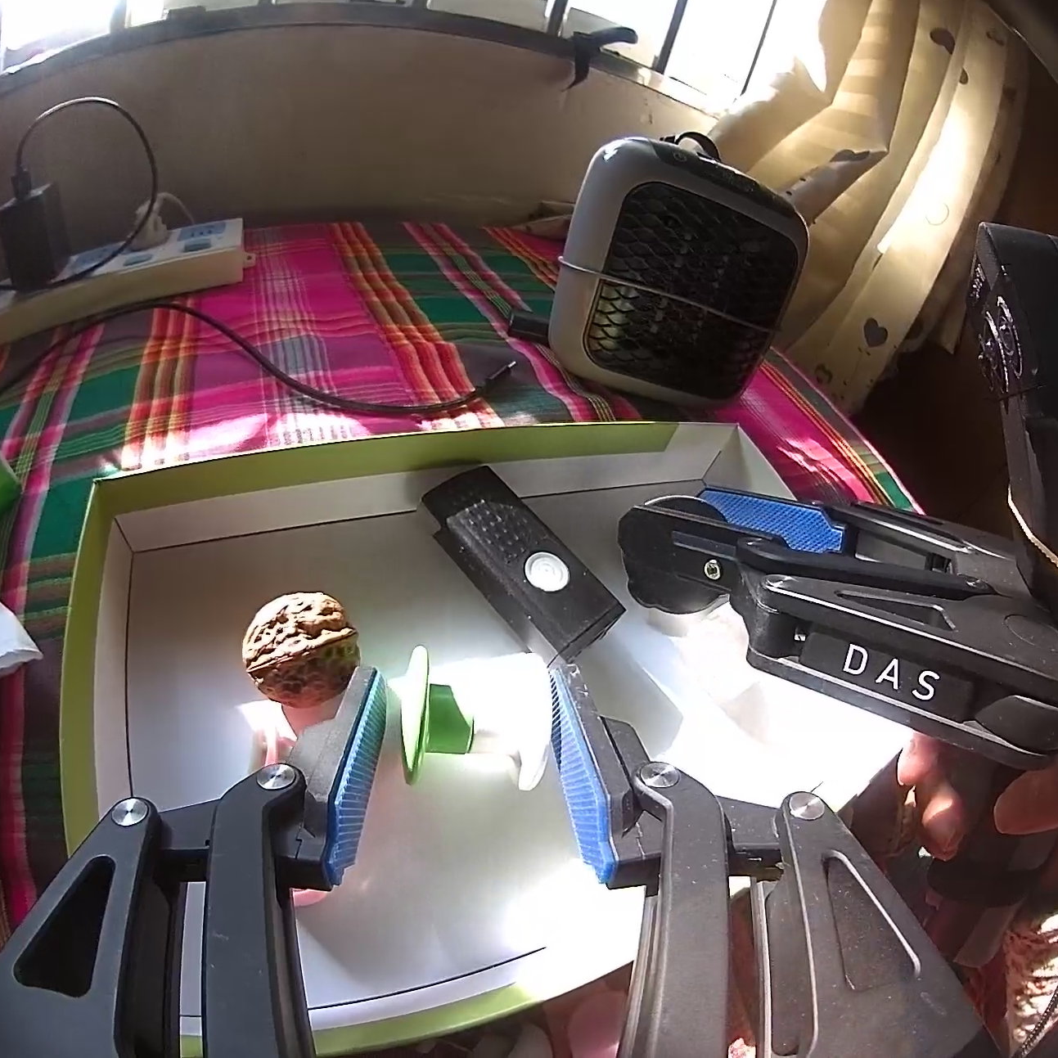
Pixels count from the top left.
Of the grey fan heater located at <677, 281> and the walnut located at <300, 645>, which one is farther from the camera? grey fan heater
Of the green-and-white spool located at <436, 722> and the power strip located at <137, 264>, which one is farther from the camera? power strip
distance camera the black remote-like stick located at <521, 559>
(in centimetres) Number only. 14.1
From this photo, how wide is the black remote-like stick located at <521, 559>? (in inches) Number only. 1.1
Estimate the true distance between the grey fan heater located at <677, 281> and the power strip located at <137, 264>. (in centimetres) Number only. 30.5
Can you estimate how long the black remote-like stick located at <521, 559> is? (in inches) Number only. 2.5
